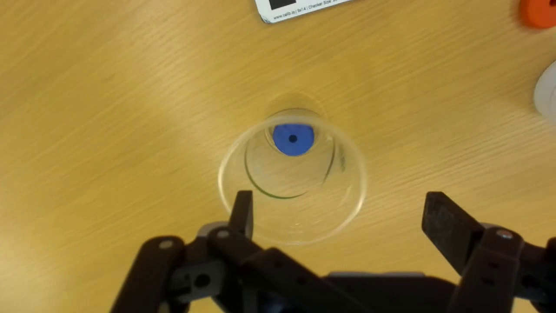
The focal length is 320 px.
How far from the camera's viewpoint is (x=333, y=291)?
0.08 meters

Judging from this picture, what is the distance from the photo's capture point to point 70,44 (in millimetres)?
280

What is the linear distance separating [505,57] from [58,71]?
0.39 metres

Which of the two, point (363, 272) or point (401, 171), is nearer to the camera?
point (401, 171)

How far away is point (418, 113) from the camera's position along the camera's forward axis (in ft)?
0.94

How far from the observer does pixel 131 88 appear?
29.4 cm

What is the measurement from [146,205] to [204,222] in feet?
0.22

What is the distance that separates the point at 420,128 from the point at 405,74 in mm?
54

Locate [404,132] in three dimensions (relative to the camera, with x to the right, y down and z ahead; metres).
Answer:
(0.116, -0.024, 0.296)

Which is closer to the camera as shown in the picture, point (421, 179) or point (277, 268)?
point (277, 268)

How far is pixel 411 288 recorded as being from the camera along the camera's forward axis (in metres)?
0.09

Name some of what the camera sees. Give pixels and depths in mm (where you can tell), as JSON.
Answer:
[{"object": "blue disc", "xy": [293, 143], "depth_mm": 295}, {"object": "clear cup", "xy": [362, 174]}]

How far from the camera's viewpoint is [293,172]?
12.77 inches

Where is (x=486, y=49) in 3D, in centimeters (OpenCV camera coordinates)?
(16.7, -8.8, 25.8)

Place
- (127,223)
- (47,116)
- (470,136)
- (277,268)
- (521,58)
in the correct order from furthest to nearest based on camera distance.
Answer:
(127,223) → (47,116) → (470,136) → (521,58) → (277,268)

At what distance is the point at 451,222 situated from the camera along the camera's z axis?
134mm

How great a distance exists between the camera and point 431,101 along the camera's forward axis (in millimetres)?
280

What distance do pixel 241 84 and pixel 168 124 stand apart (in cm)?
8.4
